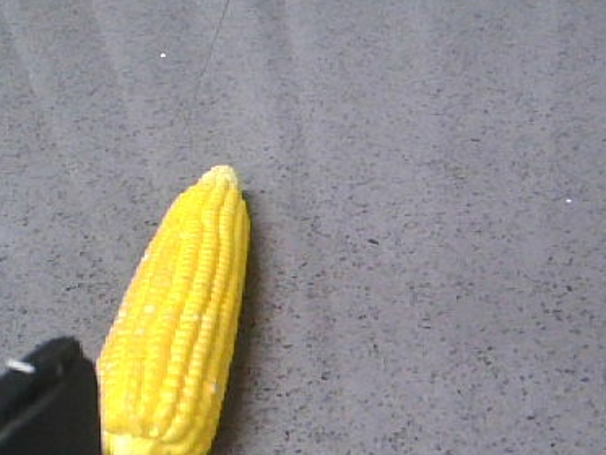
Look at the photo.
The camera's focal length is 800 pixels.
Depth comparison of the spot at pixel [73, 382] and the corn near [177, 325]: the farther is the corn near [177, 325].
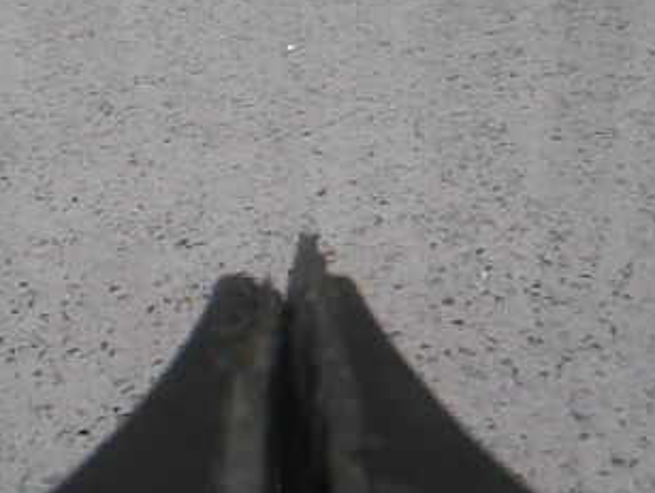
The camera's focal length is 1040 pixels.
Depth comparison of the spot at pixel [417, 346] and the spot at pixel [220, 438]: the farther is the spot at pixel [417, 346].
